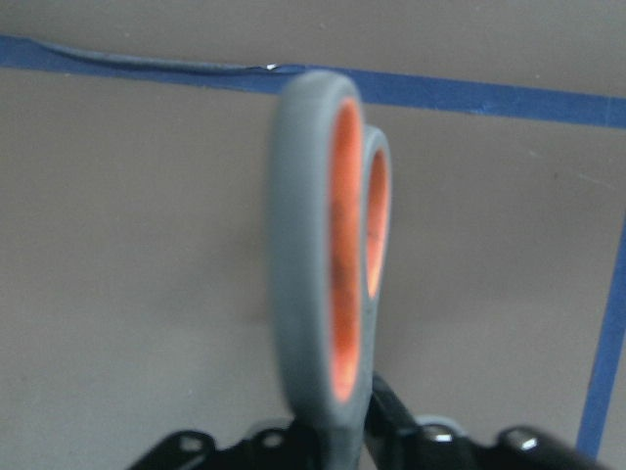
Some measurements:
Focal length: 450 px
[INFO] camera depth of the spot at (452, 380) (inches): 6.6
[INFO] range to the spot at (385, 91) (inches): 5.8
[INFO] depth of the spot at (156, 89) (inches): 5.6
